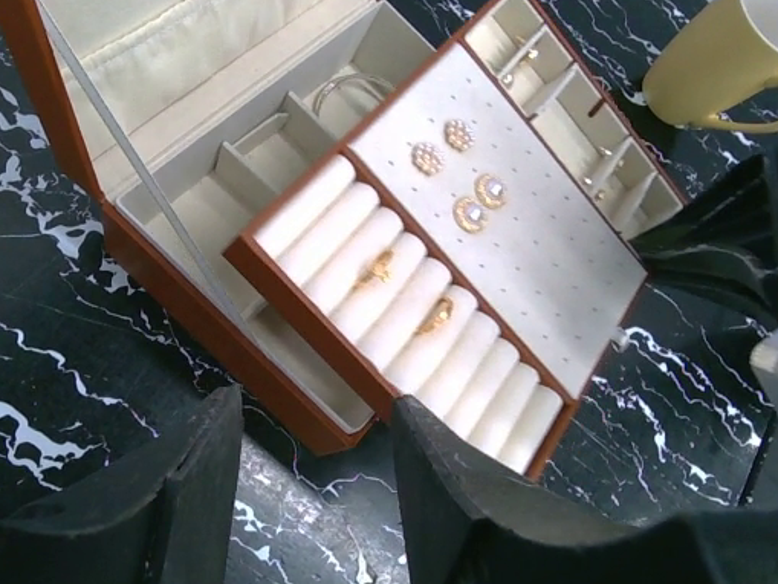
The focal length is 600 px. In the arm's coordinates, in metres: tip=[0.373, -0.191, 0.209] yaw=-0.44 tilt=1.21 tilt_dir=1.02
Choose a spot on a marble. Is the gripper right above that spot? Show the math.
Marble: pixel (6, 360)
Going straight down, the gripper lands at: (212, 474)
Offset right in the image ≈ -0.112 m
Offset up in the image ≈ 0.052 m
Image right, in the arm's axes = (cos(yaw), sin(yaw)) = (cos(-0.44), sin(-0.44)) = (0.905, -0.426)
Image up, in the arm's axes = (-sin(yaw), cos(yaw)) = (0.426, 0.905)
Move = offset right * image right + offset up * image up = -0.112 * (0.905, -0.426) + 0.052 * (0.426, 0.905) = (-0.079, 0.095) m
Target = tip + move = (0.373, -0.191) + (-0.079, 0.095) = (0.294, -0.096) m
Distance to move = sqrt((-0.079)^2 + 0.095^2) = 0.124 m
Lined up (within 0.02 m)? 0.124 >= 0.02, so no
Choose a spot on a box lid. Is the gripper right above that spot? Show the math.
Box lid: pixel (145, 23)
Going straight down, the gripper lands at: (212, 474)
Offset right in the image ≈ -0.060 m
Offset up in the image ≈ 0.183 m
Image right, in the arm's axes = (cos(yaw), sin(yaw)) = (cos(-0.44), sin(-0.44)) = (0.905, -0.426)
Image up, in the arm's axes = (-sin(yaw), cos(yaw)) = (0.426, 0.905)
Move = offset right * image right + offset up * image up = -0.060 * (0.905, -0.426) + 0.183 * (0.426, 0.905) = (0.024, 0.191) m
Target = tip + move = (0.373, -0.191) + (0.024, 0.191) = (0.397, 0.000) m
Distance to move = sqrt(0.024^2 + 0.191^2) = 0.193 m
Lined up (within 0.02 m)? 0.193 >= 0.02, so no
